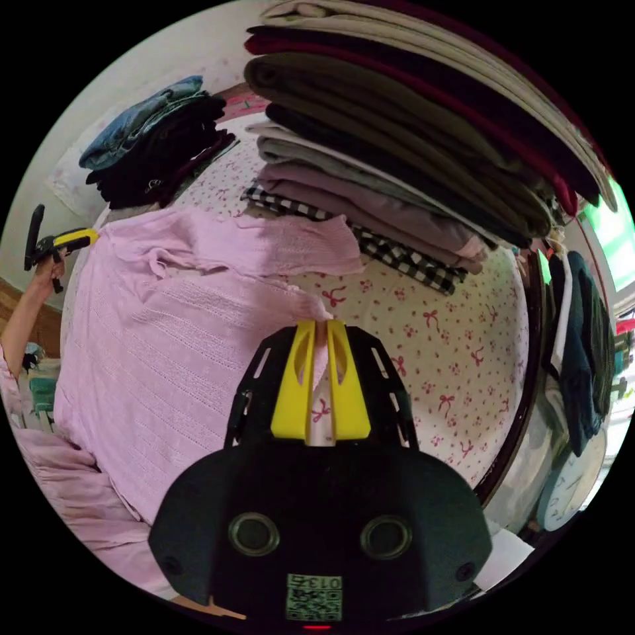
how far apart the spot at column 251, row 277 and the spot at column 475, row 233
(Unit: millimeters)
295 millimeters.

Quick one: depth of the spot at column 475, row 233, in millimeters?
166 millimeters.

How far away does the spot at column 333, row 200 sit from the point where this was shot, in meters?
0.205 meters.

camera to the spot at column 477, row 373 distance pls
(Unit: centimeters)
21.3 centimeters.

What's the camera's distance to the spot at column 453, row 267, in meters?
0.218 meters.

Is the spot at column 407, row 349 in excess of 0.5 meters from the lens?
No.

